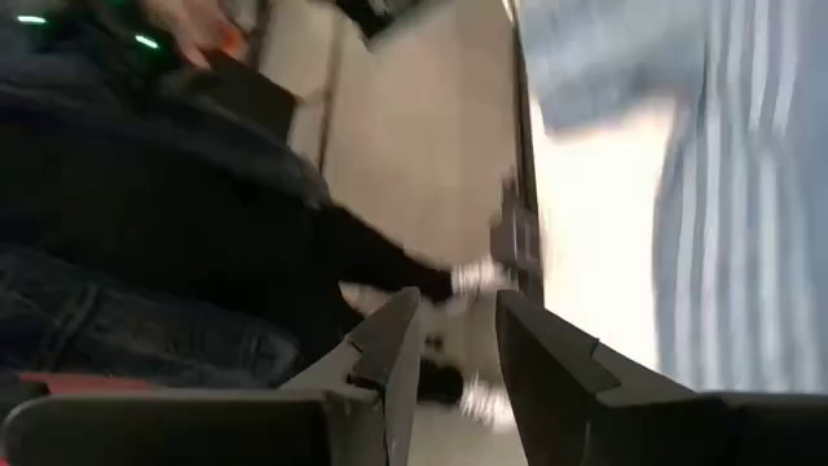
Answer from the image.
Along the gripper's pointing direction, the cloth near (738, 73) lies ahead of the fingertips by 0.26 m.
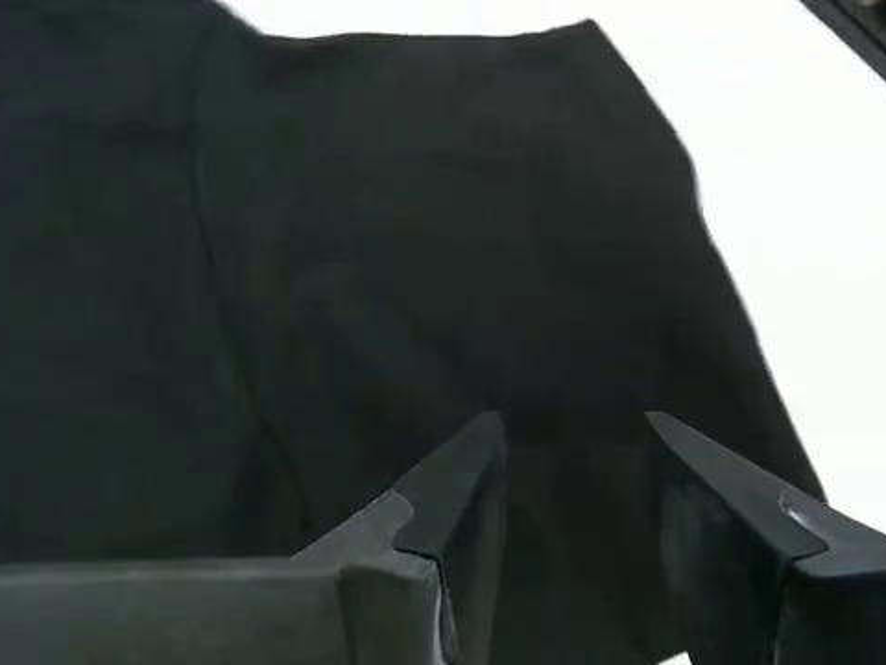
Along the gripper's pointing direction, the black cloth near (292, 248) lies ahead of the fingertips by 0.09 m.
